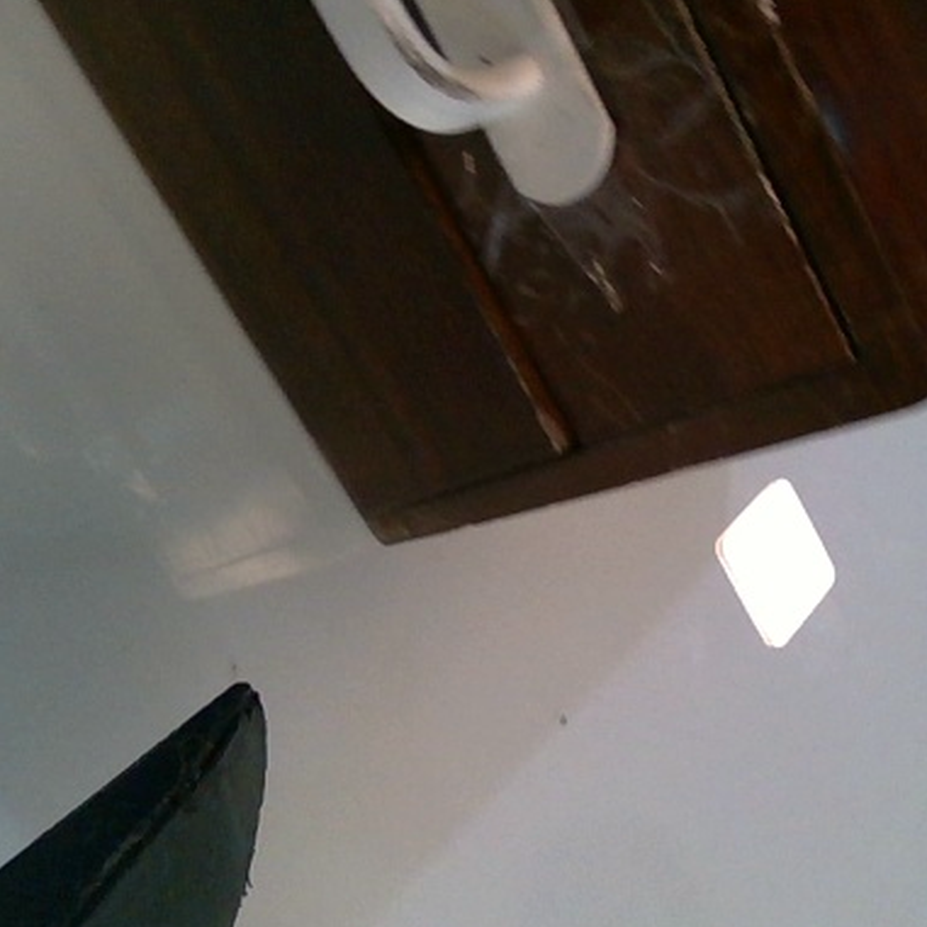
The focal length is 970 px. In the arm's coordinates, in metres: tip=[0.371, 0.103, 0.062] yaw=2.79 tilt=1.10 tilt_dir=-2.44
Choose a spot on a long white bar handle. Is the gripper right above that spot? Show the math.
Long white bar handle: pixel (512, 76)
Spot straight below the gripper: (4, 796)
Error right in the image ≈ 0.011 m
Error up in the image ≈ 0.121 m
Image right, in the arm's axes = (cos(yaw), sin(yaw)) = (cos(2.79), sin(2.79)) = (-0.939, 0.344)
Image up, in the arm's axes = (-sin(yaw), cos(yaw)) = (-0.344, -0.939)
Move = error right × image right + error up × image up = 0.011 × (-0.939, 0.344) + 0.121 × (-0.344, -0.939) = (-0.052, -0.110) m
Target = tip + move = (0.371, 0.103) + (-0.052, -0.110) = (0.319, -0.007) m
Length of the move = √((-0.052)² + (-0.110)²) = 0.122 m
Lined up (within 0.02 m)? 0.122 ≥ 0.02, so no
